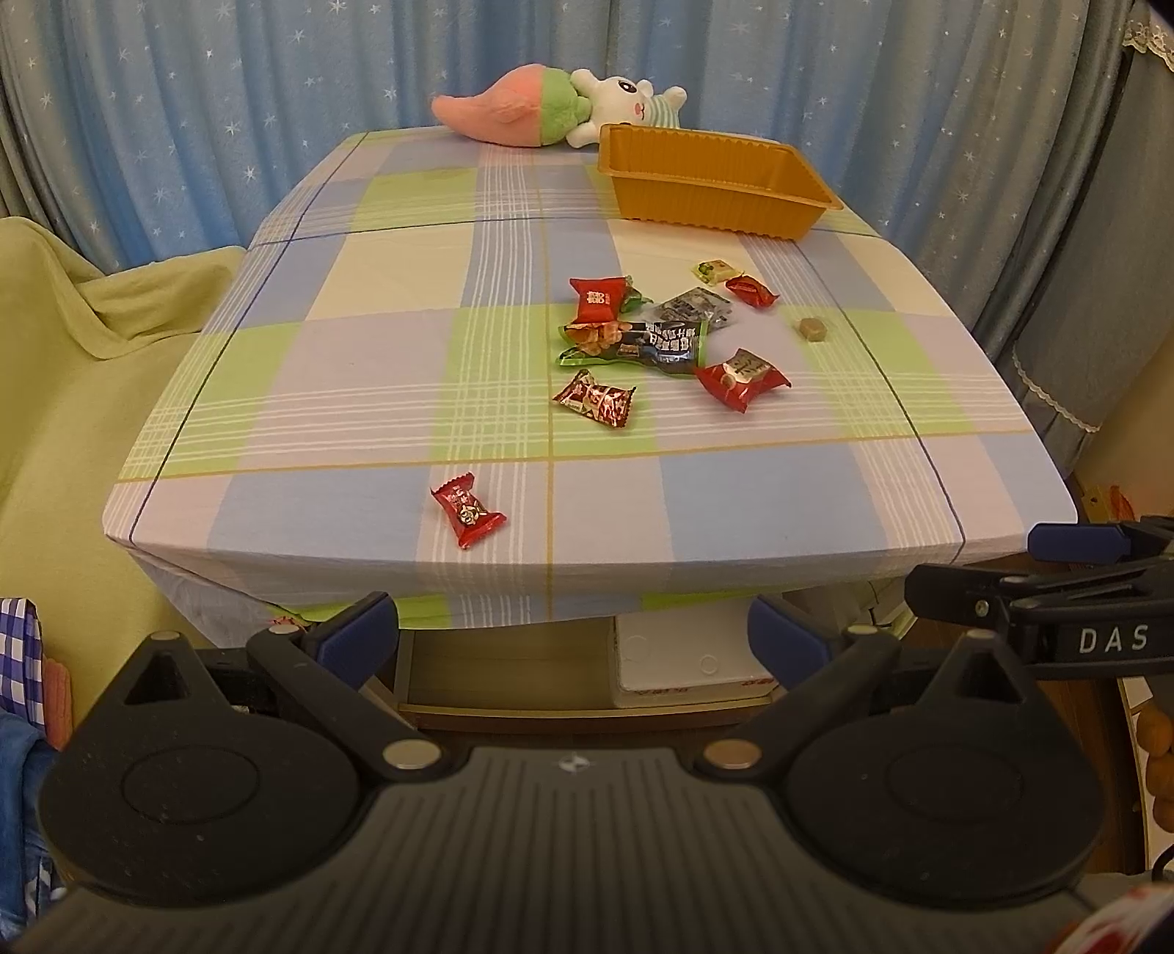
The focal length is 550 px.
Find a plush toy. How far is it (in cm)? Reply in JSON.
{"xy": [558, 111], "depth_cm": 66.5}
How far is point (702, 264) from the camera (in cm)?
50.7
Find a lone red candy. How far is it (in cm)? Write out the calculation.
Position in the image: (468, 508)
Opposite edges: (452, 479), (485, 538)
Apparent size = sqrt((485 - 452)**2 + (538 - 479)**2) = 68 px
Real size ~ 3.9 cm
Depth = focal length * real size / apparent size = 550 * 3.9 / 68 = 31.5 cm
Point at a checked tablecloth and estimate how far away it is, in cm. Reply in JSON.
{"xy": [353, 368], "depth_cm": 40.9}
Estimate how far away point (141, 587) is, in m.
0.451
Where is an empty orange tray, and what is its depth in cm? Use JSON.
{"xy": [712, 191], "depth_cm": 52.1}
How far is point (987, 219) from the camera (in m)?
1.019
